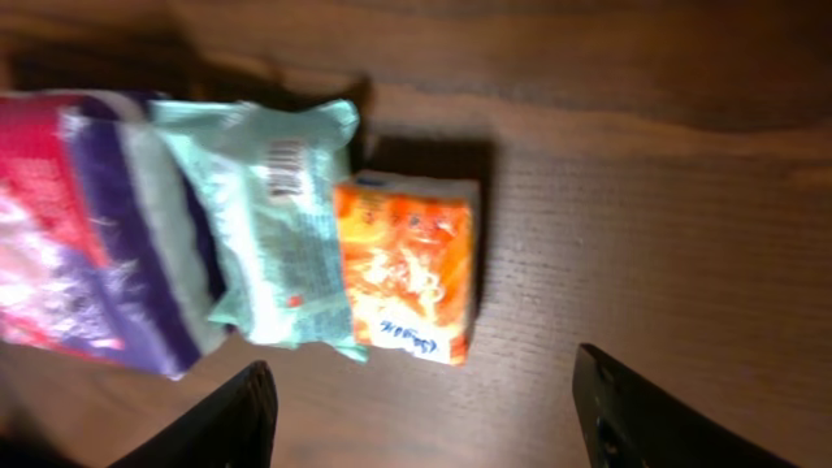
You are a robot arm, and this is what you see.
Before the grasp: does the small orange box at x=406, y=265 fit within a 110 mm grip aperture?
Yep.
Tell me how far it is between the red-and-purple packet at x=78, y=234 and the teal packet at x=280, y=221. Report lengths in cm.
My estimate is 8.0 cm.
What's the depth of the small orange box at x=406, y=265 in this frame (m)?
The small orange box at x=406, y=265 sits about 0.152 m away.
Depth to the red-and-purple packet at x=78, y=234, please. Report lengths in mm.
The red-and-purple packet at x=78, y=234 sits about 165 mm away.
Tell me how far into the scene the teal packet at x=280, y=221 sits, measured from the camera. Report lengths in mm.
Approximately 164 mm.
